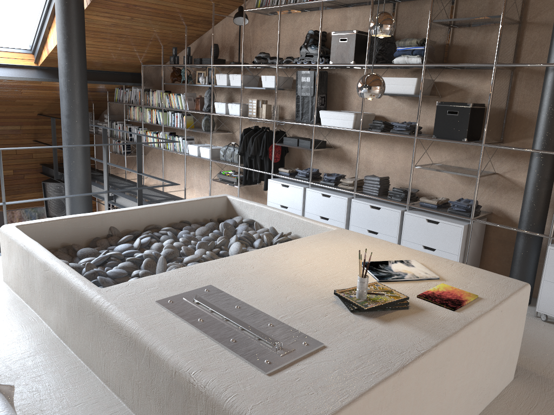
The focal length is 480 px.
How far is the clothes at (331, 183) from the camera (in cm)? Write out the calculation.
Endpoints: (320, 182), (339, 183)
Real size ≈ 19.5 cm
Size in pixels = √((339 - 320)² + (183 - 182)²) = 19 px
Depth = focal length × real size / size in pixels = 480 × 19.5 / 19 = 492.6 cm
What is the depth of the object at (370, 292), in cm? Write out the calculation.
Endpoints: (344, 292), (394, 292)
Real size ≈ 23.3 cm
Size in pixels = 394 - 344 = 50 px
Depth = focal length × real size / size in pixels = 480 × 23.3 / 50 = 223.7 cm
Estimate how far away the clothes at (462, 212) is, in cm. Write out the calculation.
Endpoints: (447, 210), (480, 214)
Real size ≈ 27.1 cm
Size in pixels = √((480 - 447)² + (214 - 210)²) = 33 px
Depth = focal length × real size / size in pixels = 480 × 27.1 / 33 = 394.2 cm
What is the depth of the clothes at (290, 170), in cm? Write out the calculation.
Endpoints: (278, 170), (299, 170)
Real size ≈ 22.6 cm
Size in pixels = 299 - 278 = 21 px
Depth = focal length × real size / size in pixels = 480 × 22.6 / 21 = 516.6 cm
